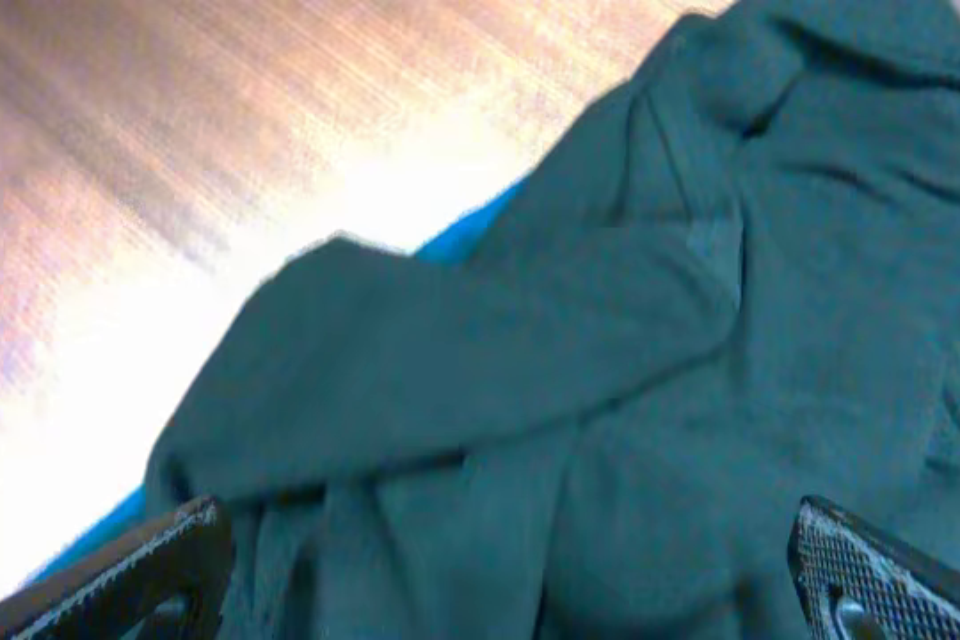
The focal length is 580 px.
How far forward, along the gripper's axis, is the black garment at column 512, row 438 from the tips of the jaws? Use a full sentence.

The black garment lies ahead of the gripper tips, along the gripper axis, by 5.7 cm.

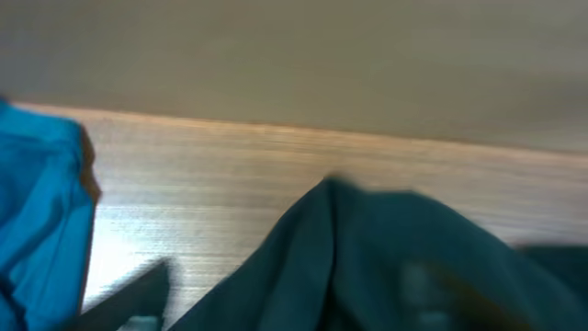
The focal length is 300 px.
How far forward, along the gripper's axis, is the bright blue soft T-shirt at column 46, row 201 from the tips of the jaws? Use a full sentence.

The bright blue soft T-shirt lies ahead of the gripper tips, along the gripper axis, by 14.6 cm.

